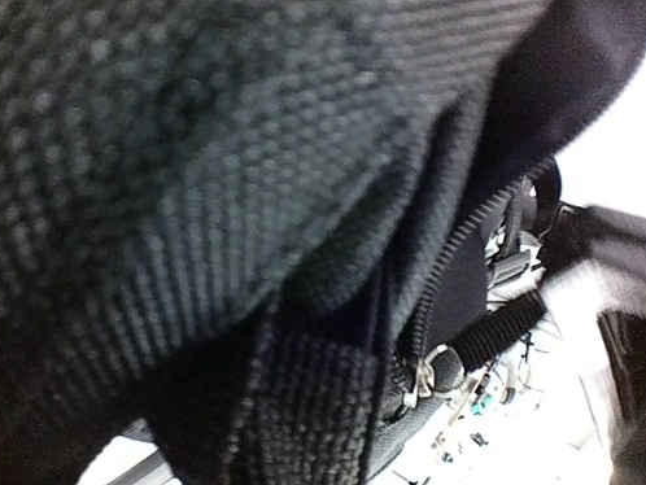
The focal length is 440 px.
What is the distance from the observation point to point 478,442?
2687 millimetres

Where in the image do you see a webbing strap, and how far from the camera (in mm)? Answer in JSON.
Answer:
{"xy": [305, 425], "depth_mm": 62}

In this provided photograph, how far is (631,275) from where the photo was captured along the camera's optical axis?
0.236 feet

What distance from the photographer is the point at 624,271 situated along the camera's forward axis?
0.072 meters

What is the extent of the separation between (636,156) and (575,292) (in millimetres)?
667

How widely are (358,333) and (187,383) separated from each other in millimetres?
27

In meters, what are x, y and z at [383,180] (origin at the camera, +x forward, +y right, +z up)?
(0.062, 0.009, 0.009)

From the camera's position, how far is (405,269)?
0.072m

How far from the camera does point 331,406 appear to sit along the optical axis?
0.064m

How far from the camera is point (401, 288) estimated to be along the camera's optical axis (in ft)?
0.237

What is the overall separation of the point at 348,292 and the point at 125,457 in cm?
14.7

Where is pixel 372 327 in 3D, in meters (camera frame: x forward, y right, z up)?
(0.067, 0.008, -0.013)

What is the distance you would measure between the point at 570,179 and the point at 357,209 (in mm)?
720

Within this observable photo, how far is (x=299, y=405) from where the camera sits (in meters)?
0.063

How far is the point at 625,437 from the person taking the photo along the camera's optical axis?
0.093m
